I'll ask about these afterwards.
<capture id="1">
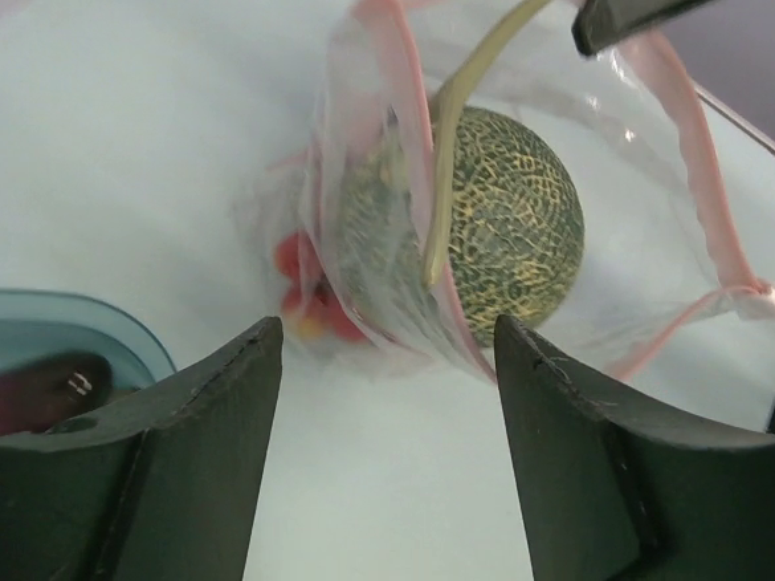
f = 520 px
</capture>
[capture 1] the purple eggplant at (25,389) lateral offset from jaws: Left: 19.8 cm.
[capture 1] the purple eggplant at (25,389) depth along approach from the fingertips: 4.3 cm.
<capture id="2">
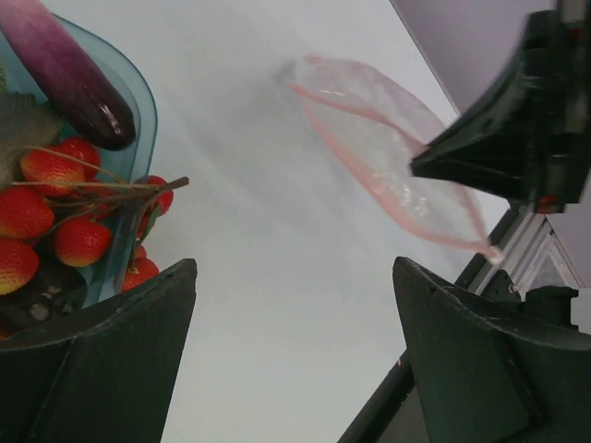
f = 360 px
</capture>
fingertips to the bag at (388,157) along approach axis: 30.8 cm.
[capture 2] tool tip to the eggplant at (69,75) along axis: 17.0 cm.
